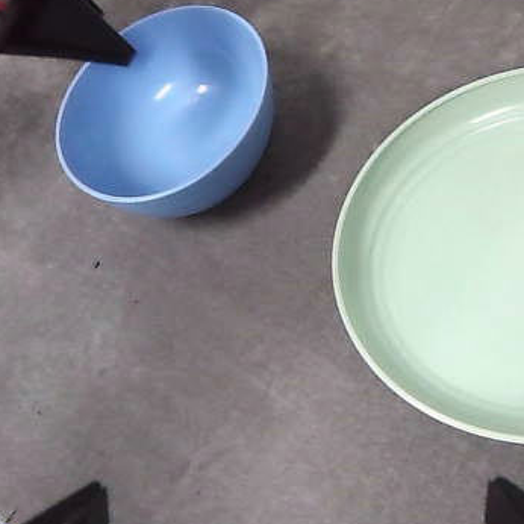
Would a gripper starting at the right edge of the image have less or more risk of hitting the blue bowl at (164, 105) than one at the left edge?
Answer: less
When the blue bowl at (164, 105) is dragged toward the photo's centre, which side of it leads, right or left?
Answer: right
